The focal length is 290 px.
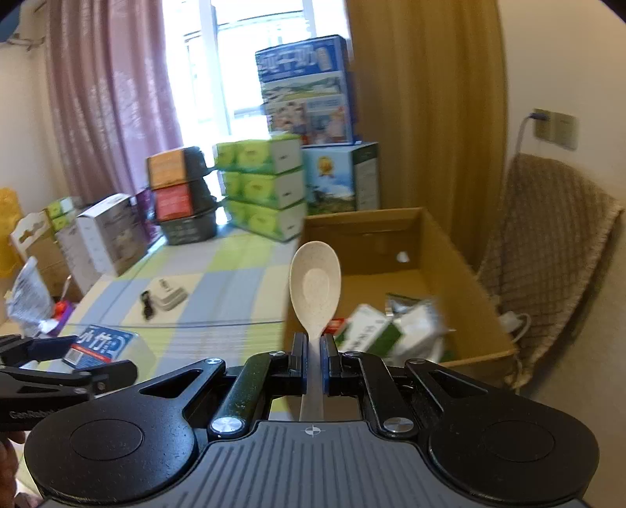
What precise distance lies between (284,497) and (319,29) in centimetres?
175.6

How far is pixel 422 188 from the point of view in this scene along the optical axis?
0.83 metres

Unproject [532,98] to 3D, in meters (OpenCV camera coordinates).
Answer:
(0.634, -0.492, 0.548)

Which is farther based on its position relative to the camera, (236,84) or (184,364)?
(236,84)

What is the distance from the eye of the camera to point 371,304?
1.600 feet

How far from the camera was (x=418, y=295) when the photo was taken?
1.606ft

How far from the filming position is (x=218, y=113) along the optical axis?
1.56 m

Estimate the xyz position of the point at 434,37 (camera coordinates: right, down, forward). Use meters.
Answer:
(0.347, -0.656, 0.576)

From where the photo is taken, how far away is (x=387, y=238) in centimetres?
51.4

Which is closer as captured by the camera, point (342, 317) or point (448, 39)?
point (342, 317)

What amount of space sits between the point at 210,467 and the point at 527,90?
1.00 meters

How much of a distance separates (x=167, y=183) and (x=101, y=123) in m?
1.32

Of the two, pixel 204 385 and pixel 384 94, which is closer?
pixel 204 385

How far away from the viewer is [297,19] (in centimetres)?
130.5

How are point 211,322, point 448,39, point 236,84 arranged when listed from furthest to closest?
point 236,84, point 448,39, point 211,322

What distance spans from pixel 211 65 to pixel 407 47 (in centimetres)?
133.5

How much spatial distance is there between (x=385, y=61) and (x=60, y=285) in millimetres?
1601

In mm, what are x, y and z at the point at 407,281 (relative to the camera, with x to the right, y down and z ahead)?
(179, 20, 524)

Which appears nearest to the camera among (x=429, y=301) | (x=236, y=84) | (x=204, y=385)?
(x=204, y=385)

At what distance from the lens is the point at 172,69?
1.22 m

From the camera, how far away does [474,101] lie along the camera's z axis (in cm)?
67.8

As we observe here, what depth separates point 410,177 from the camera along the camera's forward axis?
0.81m

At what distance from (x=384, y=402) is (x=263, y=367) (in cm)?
3.9
